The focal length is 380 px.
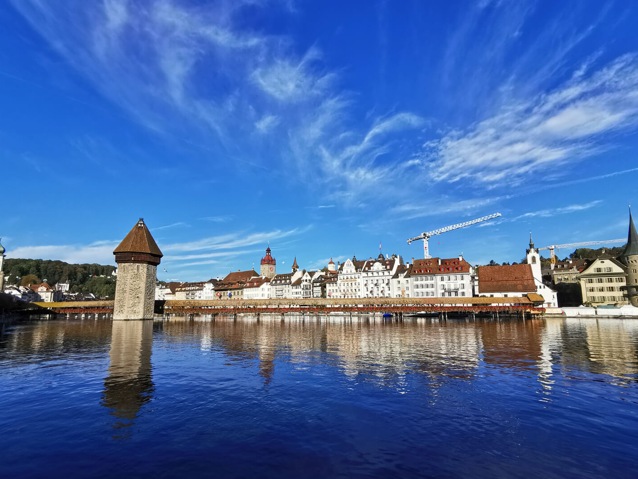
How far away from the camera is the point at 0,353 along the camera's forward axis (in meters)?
28.7

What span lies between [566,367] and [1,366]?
109 feet

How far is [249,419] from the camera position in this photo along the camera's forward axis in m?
13.0

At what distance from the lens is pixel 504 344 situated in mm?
33925

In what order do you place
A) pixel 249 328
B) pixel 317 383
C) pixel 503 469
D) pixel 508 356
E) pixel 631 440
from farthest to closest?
pixel 249 328 > pixel 508 356 > pixel 317 383 > pixel 631 440 > pixel 503 469

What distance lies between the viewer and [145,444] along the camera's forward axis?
10763 millimetres

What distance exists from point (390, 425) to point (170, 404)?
27.3ft

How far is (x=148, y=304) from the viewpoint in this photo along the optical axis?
73.2m

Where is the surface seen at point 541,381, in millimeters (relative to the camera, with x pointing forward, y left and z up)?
(18419, -10563, -6749)

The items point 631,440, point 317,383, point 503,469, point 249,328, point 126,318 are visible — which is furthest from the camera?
point 126,318

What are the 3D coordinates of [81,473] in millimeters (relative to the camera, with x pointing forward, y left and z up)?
(8994, 5615, -5538)

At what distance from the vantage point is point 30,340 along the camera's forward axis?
124ft

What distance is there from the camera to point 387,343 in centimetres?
3364

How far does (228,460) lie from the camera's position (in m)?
9.73

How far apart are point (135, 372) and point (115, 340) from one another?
65.0 feet

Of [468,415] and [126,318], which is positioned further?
[126,318]

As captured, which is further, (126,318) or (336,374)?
(126,318)

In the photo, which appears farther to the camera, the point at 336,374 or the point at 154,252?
the point at 154,252

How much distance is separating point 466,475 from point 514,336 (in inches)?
1435

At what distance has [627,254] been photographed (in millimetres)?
78829

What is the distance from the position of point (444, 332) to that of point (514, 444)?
35594mm

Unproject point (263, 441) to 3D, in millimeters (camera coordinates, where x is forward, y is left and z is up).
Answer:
(11008, 1601, -5802)

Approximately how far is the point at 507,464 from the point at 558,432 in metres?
3.38
